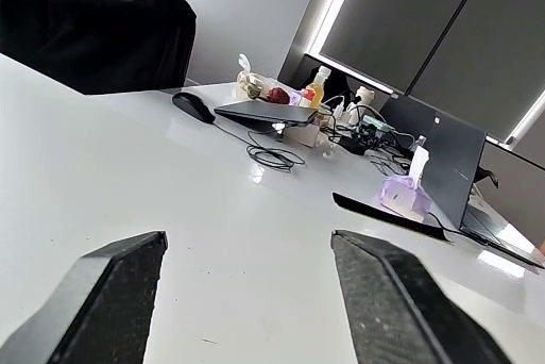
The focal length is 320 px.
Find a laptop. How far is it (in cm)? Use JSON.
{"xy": [453, 196], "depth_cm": 83.5}
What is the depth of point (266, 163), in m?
0.65
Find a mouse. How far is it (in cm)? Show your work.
Pixel: (190, 103)
Opposite edges: (175, 94), (215, 119)
Size in the image = sqrt((215 - 175)^2 + (119 - 94)^2) = 47 px
True size ≈ 10.4 cm
Depth = focal length * true size / size in the image = 320 * 10.4 / 47 = 70.8 cm
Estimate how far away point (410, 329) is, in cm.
5.9
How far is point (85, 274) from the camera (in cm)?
6.9
